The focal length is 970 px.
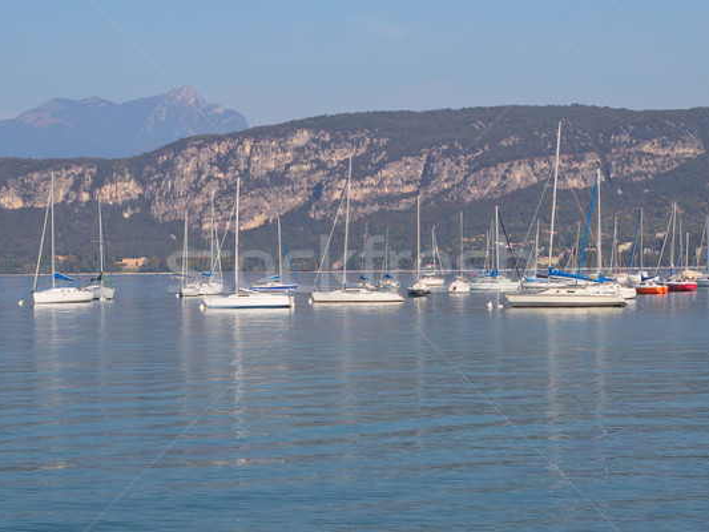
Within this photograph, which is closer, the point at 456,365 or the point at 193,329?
the point at 456,365

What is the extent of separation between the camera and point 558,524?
17575 mm

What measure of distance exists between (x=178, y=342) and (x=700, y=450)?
125 ft

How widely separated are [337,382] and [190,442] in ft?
40.5

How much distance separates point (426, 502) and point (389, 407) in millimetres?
11209

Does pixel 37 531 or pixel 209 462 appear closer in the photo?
pixel 37 531

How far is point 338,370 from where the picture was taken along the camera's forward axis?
40.9 m

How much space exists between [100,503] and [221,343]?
36.5 meters

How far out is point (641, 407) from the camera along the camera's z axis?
29.8 m

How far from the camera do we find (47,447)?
2433 centimetres

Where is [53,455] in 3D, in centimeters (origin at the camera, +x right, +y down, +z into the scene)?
(-721, 455, 2335)

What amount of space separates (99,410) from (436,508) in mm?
14994

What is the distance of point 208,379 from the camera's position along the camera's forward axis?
38.1 m

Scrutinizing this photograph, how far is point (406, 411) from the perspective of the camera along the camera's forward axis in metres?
29.4

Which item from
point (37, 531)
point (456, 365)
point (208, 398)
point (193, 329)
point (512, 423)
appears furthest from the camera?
point (193, 329)

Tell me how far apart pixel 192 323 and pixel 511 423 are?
5000 cm

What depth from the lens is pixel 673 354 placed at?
154 ft

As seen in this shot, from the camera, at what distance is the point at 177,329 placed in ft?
225

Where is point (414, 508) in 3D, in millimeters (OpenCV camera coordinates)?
(1136, 4610, 18504)

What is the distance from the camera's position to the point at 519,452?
76.2 feet

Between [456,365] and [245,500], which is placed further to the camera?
[456,365]

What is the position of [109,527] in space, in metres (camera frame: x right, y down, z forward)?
(-4.43, 4.73, 17.61)

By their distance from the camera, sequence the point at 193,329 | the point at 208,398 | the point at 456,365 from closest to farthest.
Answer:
the point at 208,398 < the point at 456,365 < the point at 193,329
